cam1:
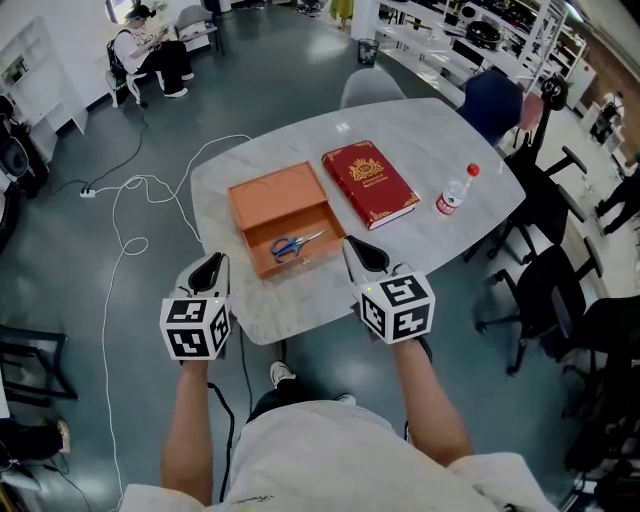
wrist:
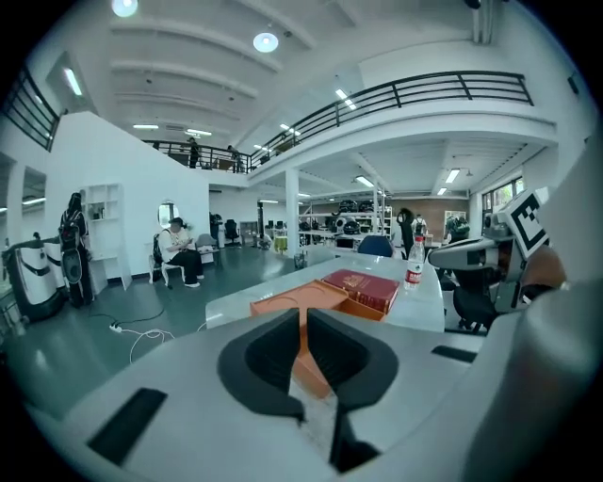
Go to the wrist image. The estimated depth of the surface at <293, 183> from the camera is 3.46 m.
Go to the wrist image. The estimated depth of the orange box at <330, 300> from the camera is 0.38 m.
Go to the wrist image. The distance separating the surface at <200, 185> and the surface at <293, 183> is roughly 2.20 m.
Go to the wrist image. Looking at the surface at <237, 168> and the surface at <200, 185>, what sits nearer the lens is the surface at <200, 185>.
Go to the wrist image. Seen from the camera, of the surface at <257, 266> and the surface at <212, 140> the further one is the surface at <212, 140>.
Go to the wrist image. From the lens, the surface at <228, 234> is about 4.94 m away.
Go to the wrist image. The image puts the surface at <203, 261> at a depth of 2.83 m.
